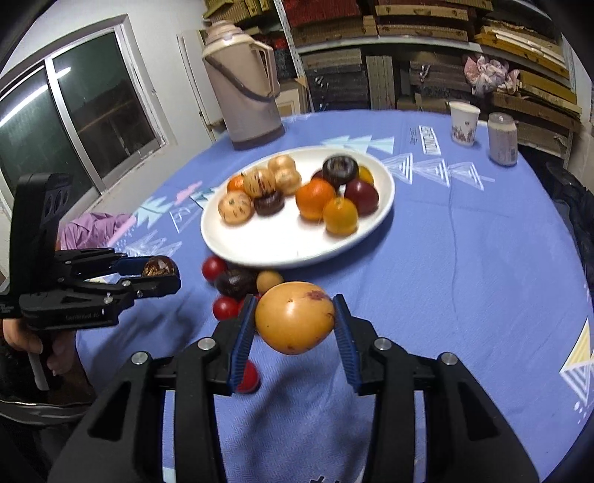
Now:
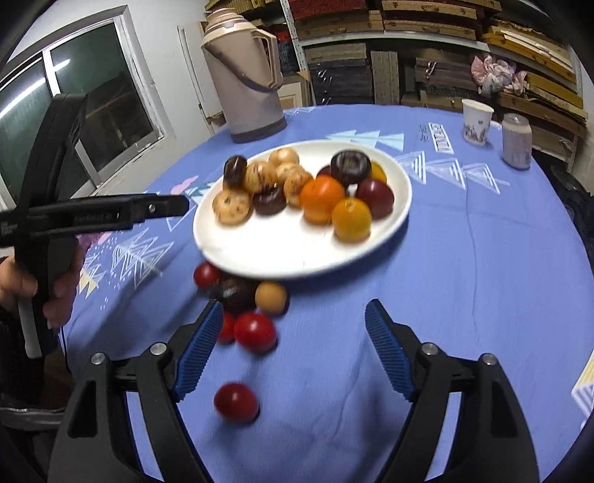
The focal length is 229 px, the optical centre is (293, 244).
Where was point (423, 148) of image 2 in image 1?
[411, 150]
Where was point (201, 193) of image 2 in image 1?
[205, 198]
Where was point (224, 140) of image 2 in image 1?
[225, 148]
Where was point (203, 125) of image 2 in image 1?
[204, 132]
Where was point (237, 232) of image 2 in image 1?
[241, 229]
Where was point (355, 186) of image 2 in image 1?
[344, 187]
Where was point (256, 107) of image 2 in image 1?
[255, 116]
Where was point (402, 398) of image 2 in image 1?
hidden
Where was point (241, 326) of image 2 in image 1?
hidden
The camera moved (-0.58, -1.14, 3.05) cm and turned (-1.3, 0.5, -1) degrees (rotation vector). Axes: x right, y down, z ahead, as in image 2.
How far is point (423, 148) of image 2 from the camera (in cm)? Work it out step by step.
Same point in image 1: (411, 150)
Lens distortion: too large to triangulate
Depth by eye ≈ 33.4 cm
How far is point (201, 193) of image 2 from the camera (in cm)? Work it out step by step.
Same point in image 1: (205, 198)
Lens distortion: too large to triangulate
Depth by eye ≈ 38.5 cm
